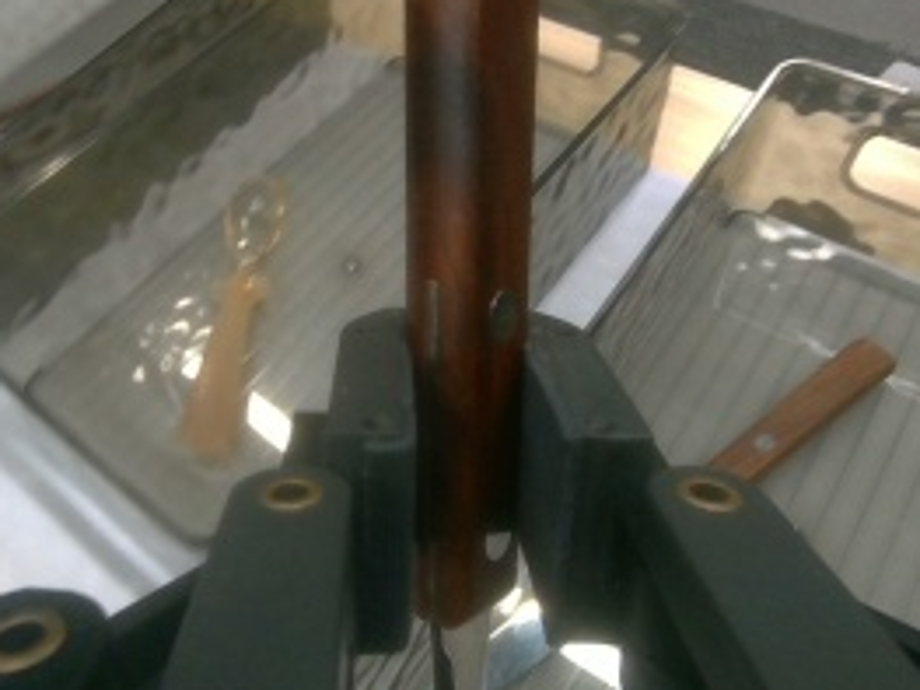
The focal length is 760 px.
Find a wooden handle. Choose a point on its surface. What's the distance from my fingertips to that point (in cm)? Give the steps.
Where the fingertips would meet: at (450, 364), depth ≈ 11.2 cm
Wooden handle: at (218, 394), depth ≈ 29.3 cm
Forward = object depth - fingertip depth = 29.3 - 11.2 = 18.1 cm
Right of the fingertips ≈ -7.5 cm
Down from the fingertips ≈ 2.2 cm
Distance = √(forward² + right² + down²) = √(18.1² + (-7.5)² + 2.2²) = 19.7 cm
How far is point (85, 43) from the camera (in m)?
0.445
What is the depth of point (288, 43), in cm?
34.7
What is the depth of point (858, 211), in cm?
29.8
